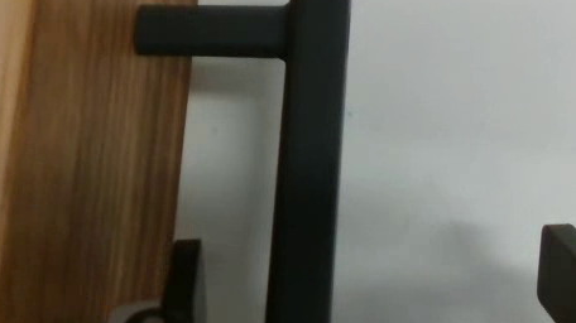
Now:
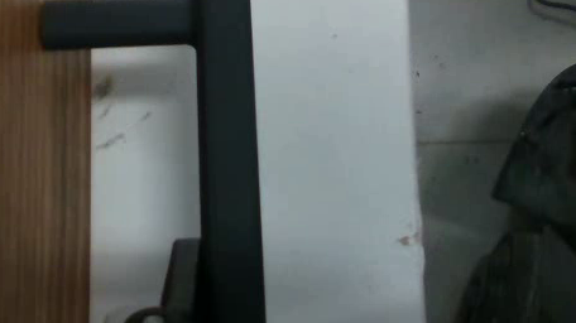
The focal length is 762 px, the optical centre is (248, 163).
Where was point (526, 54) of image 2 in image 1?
out of view
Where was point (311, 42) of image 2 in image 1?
out of view
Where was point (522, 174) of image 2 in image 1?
out of view
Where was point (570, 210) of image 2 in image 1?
out of view
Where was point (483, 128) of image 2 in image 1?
out of view
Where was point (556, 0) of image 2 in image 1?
out of view
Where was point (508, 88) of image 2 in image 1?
out of view
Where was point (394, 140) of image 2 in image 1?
out of view
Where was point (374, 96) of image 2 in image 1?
out of view
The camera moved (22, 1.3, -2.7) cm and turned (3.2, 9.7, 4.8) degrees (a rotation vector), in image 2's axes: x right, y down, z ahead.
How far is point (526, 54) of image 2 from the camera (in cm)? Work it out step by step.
Match in image 1: out of view, so can't triangulate
Estimated depth ~ 93.6 cm
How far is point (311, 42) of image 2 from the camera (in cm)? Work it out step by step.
Match in image 1: out of view, so can't triangulate
Estimated depth ~ 26.9 cm
